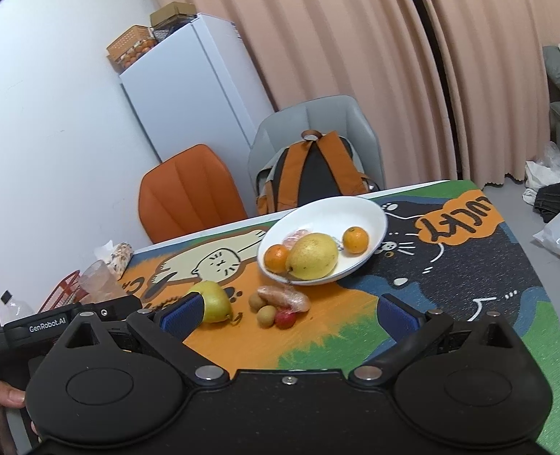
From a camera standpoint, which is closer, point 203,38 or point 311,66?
point 203,38

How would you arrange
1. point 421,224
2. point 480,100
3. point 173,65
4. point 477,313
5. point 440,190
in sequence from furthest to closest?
1. point 480,100
2. point 173,65
3. point 440,190
4. point 421,224
5. point 477,313

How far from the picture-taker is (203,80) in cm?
99.9

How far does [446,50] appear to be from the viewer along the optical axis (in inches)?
38.54

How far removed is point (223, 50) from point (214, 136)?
0.401m

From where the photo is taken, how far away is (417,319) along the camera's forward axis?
0.286ft

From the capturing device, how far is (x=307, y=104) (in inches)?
34.72

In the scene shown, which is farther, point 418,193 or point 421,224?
point 418,193

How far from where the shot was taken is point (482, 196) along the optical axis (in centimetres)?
36.2

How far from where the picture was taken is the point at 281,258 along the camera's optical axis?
36.5 cm

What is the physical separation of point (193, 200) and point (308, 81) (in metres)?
0.891

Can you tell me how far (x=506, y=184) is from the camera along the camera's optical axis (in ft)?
4.335

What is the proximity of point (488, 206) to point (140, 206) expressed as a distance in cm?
124.2

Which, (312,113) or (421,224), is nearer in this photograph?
(421,224)

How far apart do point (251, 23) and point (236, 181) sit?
914 millimetres

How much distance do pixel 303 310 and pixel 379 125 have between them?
1355 mm

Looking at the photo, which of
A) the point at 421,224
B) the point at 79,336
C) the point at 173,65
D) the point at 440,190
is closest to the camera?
the point at 79,336

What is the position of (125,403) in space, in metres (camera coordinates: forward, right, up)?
(0.040, -0.033, -0.036)

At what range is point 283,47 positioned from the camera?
125.1cm

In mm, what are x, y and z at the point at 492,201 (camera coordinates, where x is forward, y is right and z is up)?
(1272, 1298, 162)

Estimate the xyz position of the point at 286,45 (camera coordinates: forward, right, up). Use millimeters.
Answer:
(1240, 29, 998)

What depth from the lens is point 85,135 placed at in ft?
2.859

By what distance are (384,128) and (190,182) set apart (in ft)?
3.524
